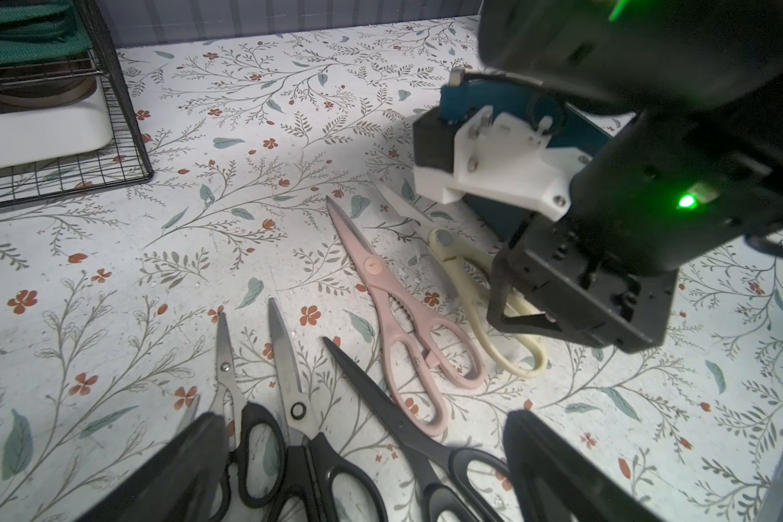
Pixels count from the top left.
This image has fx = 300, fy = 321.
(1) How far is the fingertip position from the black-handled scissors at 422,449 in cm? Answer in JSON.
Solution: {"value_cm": 12.1}
